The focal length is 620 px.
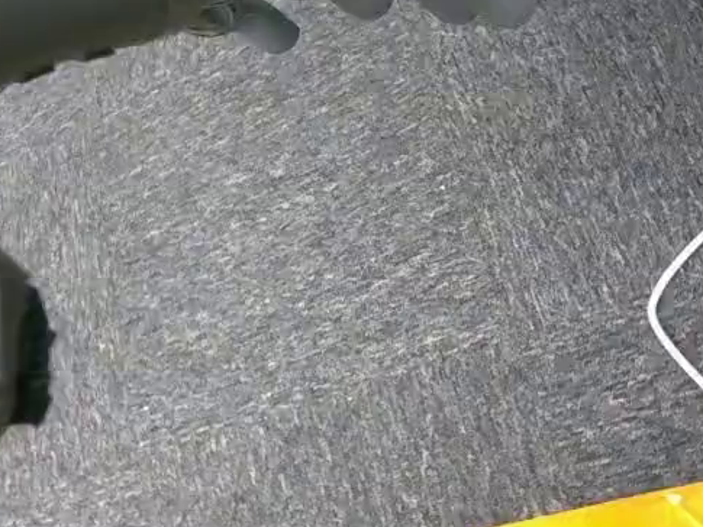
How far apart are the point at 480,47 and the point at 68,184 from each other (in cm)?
59.2

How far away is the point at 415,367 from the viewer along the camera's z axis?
0.625 metres

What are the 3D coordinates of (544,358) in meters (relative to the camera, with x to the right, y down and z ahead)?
(0.180, 0.088, 0.572)

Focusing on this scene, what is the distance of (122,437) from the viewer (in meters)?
0.775

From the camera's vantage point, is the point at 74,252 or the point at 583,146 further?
the point at 74,252

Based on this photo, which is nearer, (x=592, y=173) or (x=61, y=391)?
(x=592, y=173)

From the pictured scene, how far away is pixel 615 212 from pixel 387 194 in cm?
23.4

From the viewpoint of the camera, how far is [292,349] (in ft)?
2.263

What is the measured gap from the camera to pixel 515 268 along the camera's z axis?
0.596m

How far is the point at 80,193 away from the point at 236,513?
478 mm

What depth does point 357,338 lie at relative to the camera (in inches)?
25.87

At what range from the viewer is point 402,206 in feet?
2.159

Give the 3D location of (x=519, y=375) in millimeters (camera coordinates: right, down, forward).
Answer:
(159, 105, 579)

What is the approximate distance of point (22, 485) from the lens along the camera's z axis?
0.834 meters

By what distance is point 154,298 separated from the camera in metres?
0.784

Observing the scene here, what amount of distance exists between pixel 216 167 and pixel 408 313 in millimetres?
314

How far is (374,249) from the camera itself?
2.181 ft

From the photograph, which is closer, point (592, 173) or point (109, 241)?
point (592, 173)

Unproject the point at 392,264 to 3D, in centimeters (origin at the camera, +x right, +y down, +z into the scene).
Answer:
(4.4, 0.0, 65.3)

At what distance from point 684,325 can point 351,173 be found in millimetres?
370

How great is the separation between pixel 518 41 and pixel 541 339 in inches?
12.34
